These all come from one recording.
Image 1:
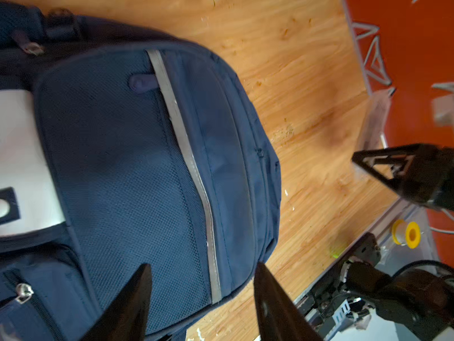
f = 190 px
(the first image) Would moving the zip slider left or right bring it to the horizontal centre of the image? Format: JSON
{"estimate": "right"}
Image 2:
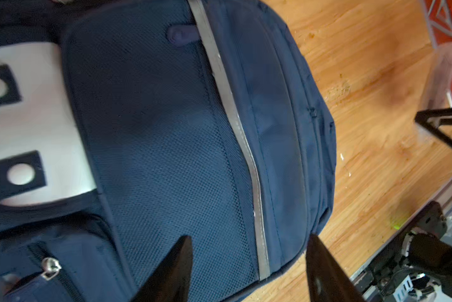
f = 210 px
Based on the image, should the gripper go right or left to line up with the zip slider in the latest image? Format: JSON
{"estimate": "left"}
